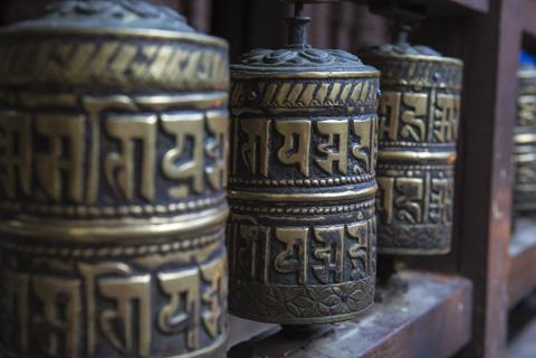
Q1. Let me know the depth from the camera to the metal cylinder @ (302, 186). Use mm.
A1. about 1181 mm

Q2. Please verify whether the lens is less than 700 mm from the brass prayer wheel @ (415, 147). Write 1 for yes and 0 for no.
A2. 0

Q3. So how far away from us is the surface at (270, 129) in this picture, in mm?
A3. about 1176 mm

